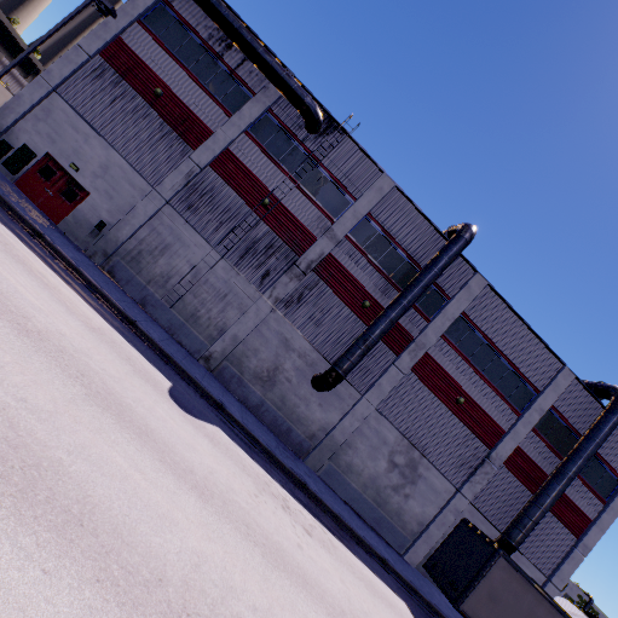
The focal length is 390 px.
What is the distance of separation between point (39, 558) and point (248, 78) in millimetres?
23401

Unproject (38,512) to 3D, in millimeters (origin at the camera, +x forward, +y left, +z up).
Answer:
(4235, 3115, -2331)

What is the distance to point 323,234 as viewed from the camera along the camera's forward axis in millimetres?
21757

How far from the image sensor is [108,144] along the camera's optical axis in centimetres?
1986

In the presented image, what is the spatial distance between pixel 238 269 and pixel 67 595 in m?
18.1

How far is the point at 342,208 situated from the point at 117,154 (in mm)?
12485

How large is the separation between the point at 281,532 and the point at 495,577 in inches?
403

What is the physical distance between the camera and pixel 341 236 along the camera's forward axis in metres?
21.9

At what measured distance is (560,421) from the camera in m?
24.6

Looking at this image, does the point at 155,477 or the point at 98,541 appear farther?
the point at 155,477

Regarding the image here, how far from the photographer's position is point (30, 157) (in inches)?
745

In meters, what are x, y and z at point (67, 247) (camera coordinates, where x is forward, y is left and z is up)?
(16.81, 10.91, 2.78)

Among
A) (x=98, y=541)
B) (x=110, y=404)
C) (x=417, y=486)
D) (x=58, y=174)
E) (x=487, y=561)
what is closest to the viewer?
(x=98, y=541)

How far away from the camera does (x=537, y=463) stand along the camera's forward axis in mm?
24085

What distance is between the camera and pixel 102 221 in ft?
64.1

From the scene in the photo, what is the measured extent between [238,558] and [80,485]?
353 centimetres

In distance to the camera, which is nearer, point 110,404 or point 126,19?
point 110,404

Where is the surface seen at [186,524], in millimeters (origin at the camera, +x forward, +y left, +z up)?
(6653, 2165, -3789)

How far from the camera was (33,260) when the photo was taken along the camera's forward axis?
12021 millimetres

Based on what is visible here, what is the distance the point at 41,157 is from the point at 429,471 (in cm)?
2718

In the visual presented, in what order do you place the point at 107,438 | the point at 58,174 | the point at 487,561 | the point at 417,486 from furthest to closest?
1. the point at 417,486
2. the point at 58,174
3. the point at 487,561
4. the point at 107,438

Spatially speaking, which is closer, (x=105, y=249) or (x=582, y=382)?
(x=105, y=249)

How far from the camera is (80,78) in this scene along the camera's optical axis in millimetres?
19707
